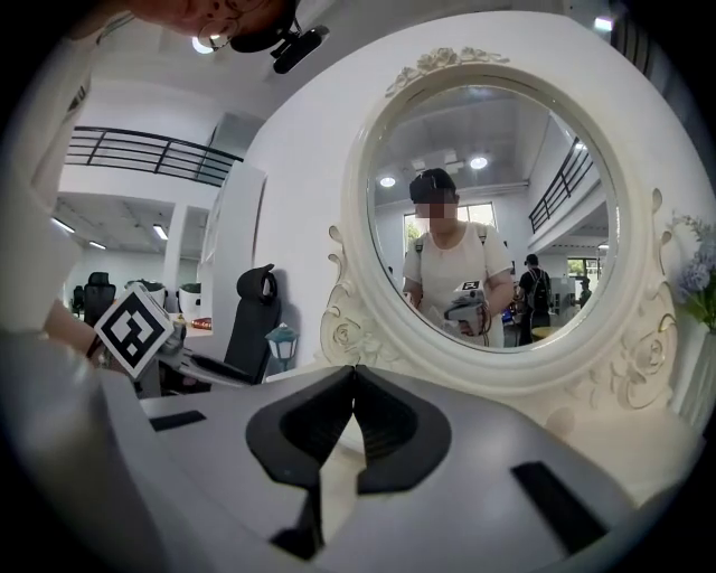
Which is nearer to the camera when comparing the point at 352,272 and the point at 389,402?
the point at 389,402

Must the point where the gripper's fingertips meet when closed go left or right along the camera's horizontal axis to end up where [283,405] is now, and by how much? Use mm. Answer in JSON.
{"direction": "left", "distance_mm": 23}

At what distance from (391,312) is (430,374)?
11.2cm

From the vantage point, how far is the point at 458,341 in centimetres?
21.3

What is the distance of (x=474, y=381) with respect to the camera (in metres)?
0.177

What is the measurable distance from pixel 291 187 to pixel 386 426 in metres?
0.960

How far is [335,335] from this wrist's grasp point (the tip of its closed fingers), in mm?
229

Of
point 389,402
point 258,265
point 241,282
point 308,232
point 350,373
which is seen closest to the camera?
point 389,402

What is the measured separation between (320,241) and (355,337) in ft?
1.256

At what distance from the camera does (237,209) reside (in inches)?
36.85

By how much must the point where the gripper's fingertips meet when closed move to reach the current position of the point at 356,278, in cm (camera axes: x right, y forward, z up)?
(0.3, 20.1, 6.3)

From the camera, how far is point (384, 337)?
281 millimetres

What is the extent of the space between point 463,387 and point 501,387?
51 millimetres

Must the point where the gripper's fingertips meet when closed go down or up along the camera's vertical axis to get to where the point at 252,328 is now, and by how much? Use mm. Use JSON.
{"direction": "down", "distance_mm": 136}

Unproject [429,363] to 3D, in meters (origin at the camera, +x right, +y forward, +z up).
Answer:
(0.100, 0.218, -0.114)

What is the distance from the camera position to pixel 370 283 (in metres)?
0.285

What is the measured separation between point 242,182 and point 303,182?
0.668 meters

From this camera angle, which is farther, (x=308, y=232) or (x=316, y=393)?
(x=308, y=232)

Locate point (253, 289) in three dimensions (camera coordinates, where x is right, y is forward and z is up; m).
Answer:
(-0.420, 0.614, -0.024)

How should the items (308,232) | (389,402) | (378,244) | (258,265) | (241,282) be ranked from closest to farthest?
1. (389,402)
2. (378,244)
3. (308,232)
4. (241,282)
5. (258,265)

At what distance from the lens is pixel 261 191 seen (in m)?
1.067

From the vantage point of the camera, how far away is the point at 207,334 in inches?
30.46

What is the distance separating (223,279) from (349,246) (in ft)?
3.169

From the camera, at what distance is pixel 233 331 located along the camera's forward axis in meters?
0.756

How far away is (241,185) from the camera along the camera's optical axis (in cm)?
94.0

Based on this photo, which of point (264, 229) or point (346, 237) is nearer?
point (346, 237)

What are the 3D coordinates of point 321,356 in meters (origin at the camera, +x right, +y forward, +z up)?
(-0.084, 0.363, -0.167)
